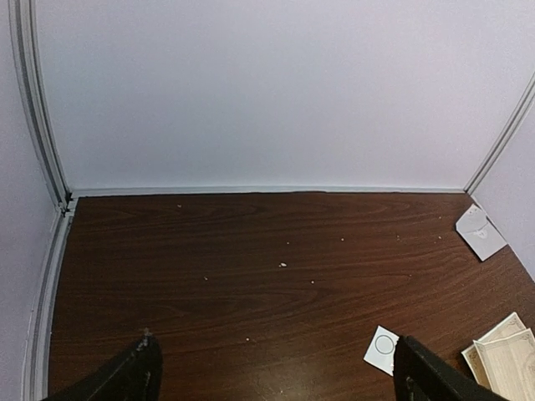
Euclidean distance to the small white sticker strip at pixel (x=379, y=354) from fingertips: 35.4 centimeters.
